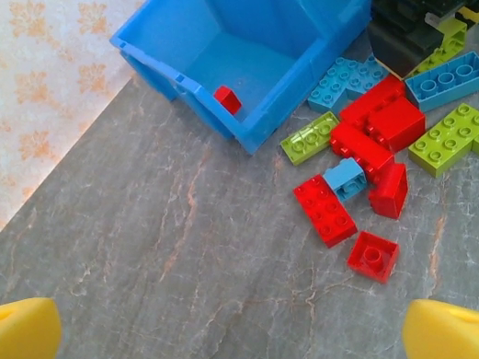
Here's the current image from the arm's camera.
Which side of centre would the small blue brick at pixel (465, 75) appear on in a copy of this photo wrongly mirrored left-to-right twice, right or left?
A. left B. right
B
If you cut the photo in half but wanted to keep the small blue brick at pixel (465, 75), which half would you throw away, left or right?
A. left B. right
A
